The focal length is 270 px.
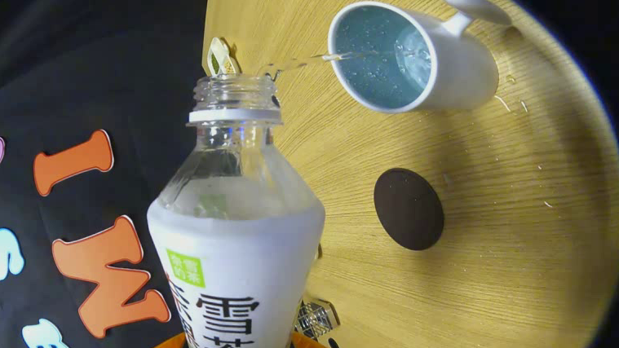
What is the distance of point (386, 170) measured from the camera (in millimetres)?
305

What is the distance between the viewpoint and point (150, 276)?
589 millimetres

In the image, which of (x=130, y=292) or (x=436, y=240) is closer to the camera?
(x=436, y=240)

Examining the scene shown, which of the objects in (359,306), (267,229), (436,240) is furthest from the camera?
(359,306)

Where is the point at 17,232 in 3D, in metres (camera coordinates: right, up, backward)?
(-0.913, -0.156, -0.444)

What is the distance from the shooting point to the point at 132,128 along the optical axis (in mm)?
682

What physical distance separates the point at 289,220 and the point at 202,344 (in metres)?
0.066

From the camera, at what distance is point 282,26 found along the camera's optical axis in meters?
0.376

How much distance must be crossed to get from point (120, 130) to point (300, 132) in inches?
23.41

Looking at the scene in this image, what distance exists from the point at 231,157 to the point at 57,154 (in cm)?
89.6

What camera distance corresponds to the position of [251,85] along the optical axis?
84 mm

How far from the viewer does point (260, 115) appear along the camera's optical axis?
0.271 feet

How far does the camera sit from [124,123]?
0.675 m

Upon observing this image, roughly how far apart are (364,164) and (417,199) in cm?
9.2

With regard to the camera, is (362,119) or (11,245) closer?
(362,119)

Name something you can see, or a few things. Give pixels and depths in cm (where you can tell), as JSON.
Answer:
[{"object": "black cloth wall", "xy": [70, 83], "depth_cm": 62.5}, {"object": "white cup", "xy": [411, 59]}, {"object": "clear bottle", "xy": [237, 262]}, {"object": "wooden table", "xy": [485, 262]}, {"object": "dark round coaster", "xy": [408, 208], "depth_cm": 28.5}]

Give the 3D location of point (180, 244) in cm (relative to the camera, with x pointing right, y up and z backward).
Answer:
(-3.4, -2.1, -6.3)

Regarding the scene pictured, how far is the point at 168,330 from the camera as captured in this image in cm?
56.0
